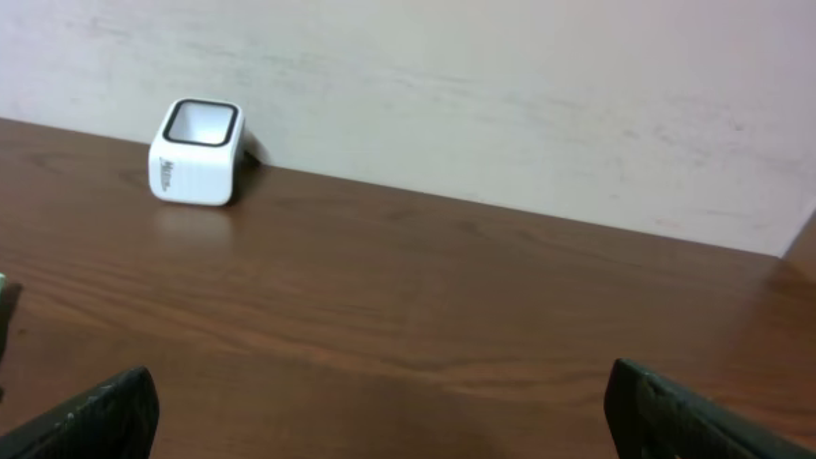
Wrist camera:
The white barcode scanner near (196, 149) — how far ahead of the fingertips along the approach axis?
About 384 millimeters
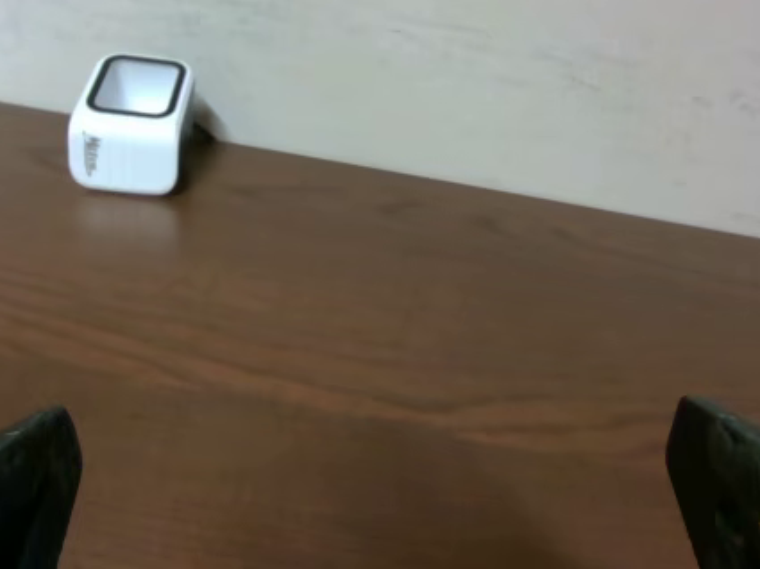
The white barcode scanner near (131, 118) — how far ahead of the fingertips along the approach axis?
About 384 millimeters
